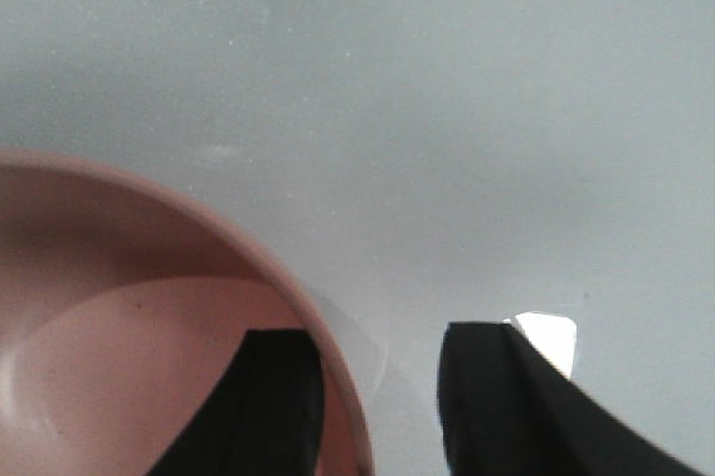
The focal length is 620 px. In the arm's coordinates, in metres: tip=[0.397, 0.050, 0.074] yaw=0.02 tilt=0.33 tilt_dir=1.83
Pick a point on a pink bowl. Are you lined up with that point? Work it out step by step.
Pink bowl: pixel (115, 296)
Spot straight below the gripper: (396, 310)
Gap right in the picture: about -0.074 m
Gap up in the picture: about 0.007 m
Picture right, in the arm's axes = (cos(yaw), sin(yaw)) = (cos(0.02), sin(0.02)) = (1.000, 0.020)
Picture up, in the arm's axes = (-sin(yaw), cos(yaw)) = (-0.020, 1.000)
Move = gap right * picture right + gap up * picture up = -0.074 * (1.000, 0.020) + 0.007 * (-0.020, 1.000) = (-0.074, 0.006) m
Goal = tip + move = (0.397, 0.050) + (-0.074, 0.006) = (0.323, 0.056) m
Length of the move = sqrt((-0.074)^2 + 0.006^2) = 0.074 m
Lined up (within 0.02 m)? 0.074 >= 0.02, so no
